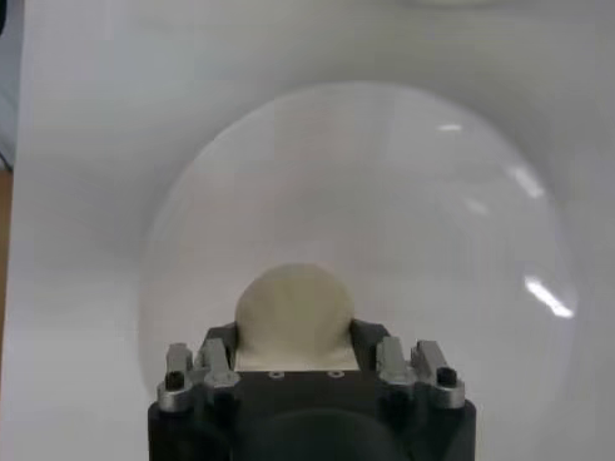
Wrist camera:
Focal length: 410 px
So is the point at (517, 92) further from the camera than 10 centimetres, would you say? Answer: yes
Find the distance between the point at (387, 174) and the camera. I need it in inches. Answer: 12.0 inches from the camera.
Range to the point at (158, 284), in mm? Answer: Somewhere near 272 millimetres.
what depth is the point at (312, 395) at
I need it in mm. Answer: Its depth is about 149 millimetres.
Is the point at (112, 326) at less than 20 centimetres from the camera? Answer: no
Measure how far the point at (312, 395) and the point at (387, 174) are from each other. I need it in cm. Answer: ~19.2 centimetres
